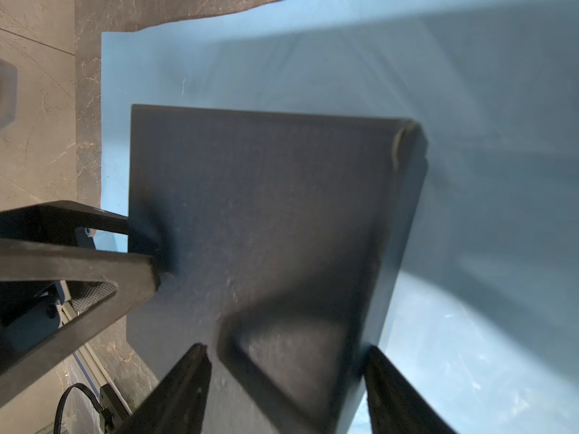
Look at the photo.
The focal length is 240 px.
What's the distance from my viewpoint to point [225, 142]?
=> Roughly 8.7 cm.
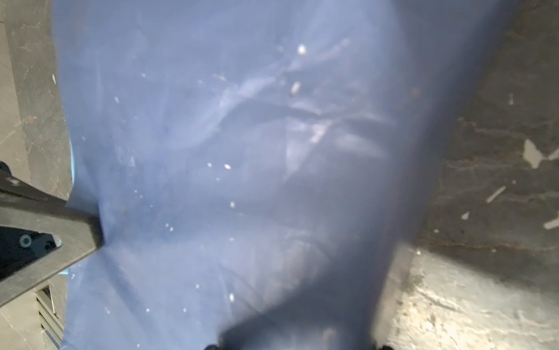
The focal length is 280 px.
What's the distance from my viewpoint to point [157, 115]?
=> Roughly 8.5 cm.
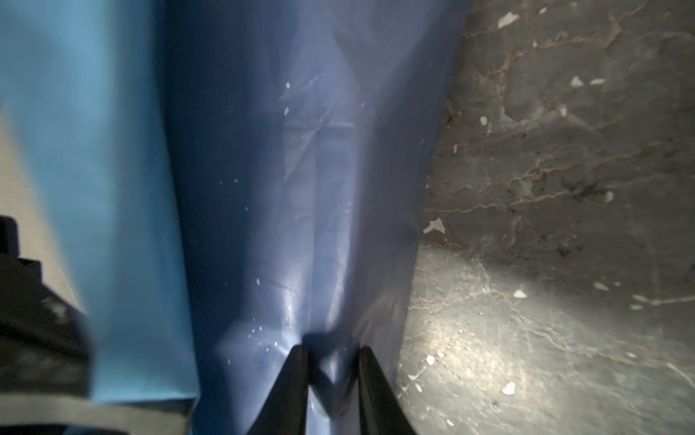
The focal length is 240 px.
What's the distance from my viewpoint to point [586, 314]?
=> Roughly 10.0 cm.
